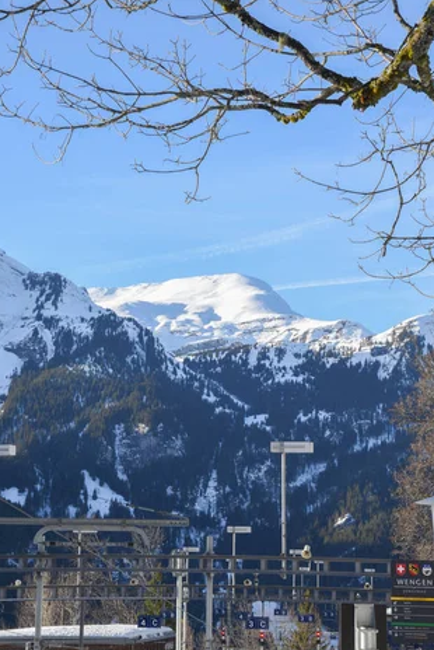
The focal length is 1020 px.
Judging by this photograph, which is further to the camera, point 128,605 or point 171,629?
point 128,605

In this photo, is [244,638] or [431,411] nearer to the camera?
[431,411]

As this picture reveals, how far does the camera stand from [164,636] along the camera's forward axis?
38.9 meters

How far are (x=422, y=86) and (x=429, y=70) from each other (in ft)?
0.45

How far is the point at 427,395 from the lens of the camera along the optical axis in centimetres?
2836

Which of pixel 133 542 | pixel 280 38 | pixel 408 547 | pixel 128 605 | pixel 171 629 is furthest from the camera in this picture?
pixel 128 605

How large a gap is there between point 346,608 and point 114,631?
974 inches

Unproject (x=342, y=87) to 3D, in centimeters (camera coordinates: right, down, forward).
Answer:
(70, -133, 573)

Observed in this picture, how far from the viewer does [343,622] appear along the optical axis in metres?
12.7

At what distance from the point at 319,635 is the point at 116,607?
17.4 metres

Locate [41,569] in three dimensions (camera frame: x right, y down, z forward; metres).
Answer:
(-3.64, 5.07, 21.09)

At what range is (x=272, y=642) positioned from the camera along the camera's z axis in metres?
75.3

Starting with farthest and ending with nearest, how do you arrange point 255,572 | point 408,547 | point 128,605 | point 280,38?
1. point 128,605
2. point 408,547
3. point 255,572
4. point 280,38

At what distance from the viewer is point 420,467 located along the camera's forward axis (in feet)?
95.5

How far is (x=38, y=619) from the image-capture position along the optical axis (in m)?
25.1

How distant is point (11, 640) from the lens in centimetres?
3539

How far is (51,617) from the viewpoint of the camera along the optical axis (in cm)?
6187

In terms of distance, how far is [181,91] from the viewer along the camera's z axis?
19.2ft

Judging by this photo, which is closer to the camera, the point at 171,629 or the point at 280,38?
the point at 280,38

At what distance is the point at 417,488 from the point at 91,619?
4494 centimetres

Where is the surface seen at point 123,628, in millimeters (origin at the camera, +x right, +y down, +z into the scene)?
(-3409, 11100, 37204)

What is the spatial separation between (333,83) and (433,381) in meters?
23.3

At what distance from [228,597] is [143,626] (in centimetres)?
1037
